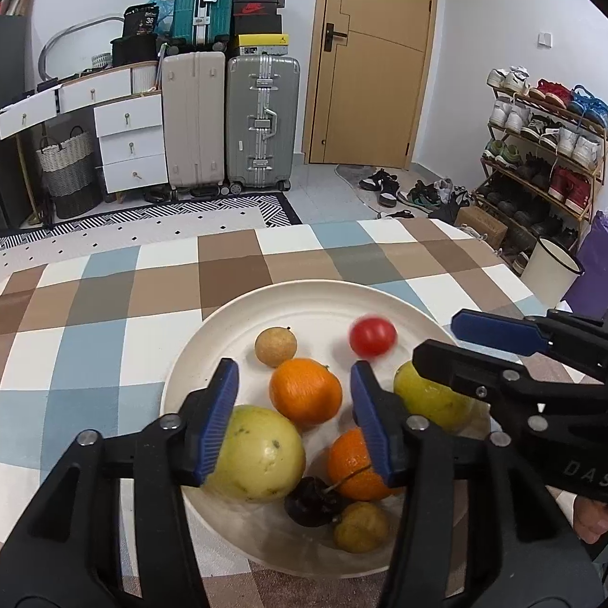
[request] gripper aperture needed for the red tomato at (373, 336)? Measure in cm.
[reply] It's about 3.8 cm across.
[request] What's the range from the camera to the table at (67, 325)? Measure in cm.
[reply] That's 23.7 cm.
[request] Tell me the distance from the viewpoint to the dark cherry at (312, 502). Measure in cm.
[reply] About 13.1 cm from the camera.
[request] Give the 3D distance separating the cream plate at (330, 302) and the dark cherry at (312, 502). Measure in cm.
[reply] I get 17.8 cm.
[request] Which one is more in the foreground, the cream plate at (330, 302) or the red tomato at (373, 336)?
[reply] It looks like the red tomato is nearer.
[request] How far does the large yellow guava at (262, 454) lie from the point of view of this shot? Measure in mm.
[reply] I'd estimate 126 mm.
